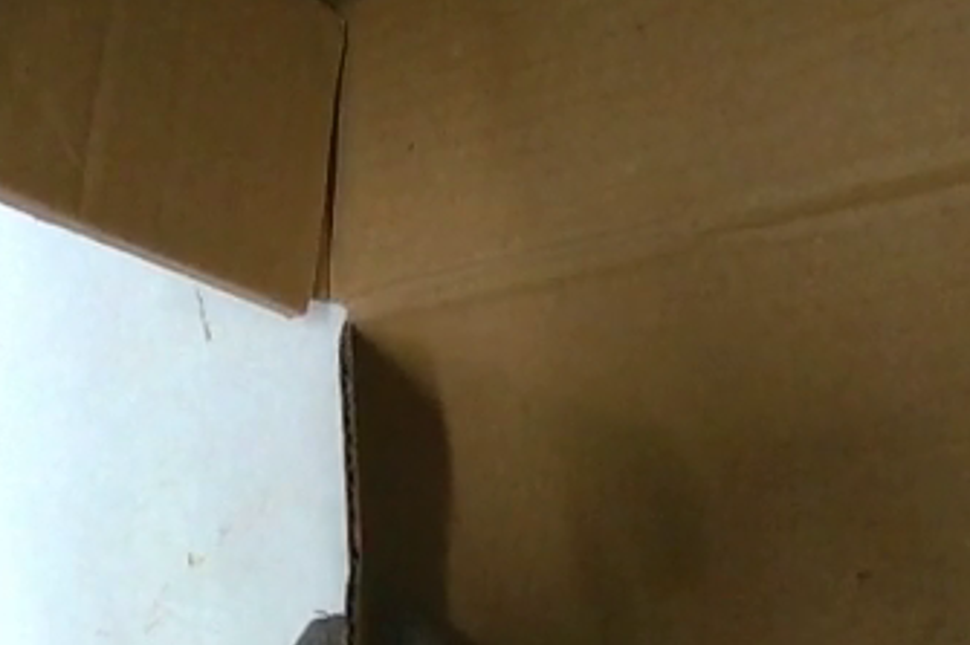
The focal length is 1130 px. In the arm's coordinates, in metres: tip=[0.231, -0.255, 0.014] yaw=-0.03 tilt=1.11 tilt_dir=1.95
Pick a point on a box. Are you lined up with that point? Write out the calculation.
Box: pixel (838, 345)
Spot straight below the gripper: (384, 613)
Gap right in the picture ≈ 0.062 m
Gap up in the picture ≈ 0.028 m
Picture right, in the arm's axes = (cos(yaw), sin(yaw)) = (cos(-0.03), sin(-0.03)) = (1.000, -0.030)
Picture up, in the arm's axes = (-sin(yaw), cos(yaw)) = (0.030, 1.000)
Move = gap right × picture right + gap up × picture up = 0.062 × (1.000, -0.030) + 0.028 × (0.030, 1.000) = (0.063, 0.026) m
Target = tip + move = (0.231, -0.255) + (0.063, 0.026) = (0.294, -0.229) m
Length of the move = √(0.063² + 0.026²) = 0.068 m
Lined up (within 0.02 m)? 0.068 ≥ 0.02, so no
